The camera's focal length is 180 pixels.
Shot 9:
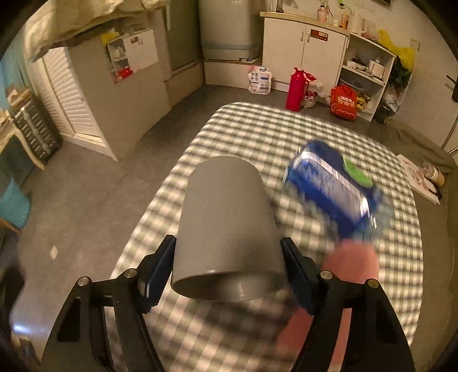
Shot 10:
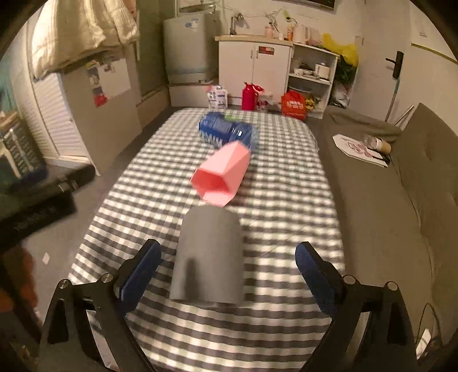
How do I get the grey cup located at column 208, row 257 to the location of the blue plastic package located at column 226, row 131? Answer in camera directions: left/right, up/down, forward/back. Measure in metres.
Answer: right: 0.014, up: 0.165, forward: 0.157
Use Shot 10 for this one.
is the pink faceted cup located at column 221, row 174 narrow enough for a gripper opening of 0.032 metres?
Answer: No.
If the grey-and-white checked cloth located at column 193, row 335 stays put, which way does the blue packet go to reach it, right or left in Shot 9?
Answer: left
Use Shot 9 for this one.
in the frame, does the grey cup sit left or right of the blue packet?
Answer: left
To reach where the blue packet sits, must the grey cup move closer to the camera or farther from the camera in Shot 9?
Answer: farther
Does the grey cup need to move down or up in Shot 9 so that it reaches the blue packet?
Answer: up
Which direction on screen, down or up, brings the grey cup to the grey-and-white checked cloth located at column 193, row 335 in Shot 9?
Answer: down
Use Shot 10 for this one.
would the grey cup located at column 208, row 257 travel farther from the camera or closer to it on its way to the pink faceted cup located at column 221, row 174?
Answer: farther
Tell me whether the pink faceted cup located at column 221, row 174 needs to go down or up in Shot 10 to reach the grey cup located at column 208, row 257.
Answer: down
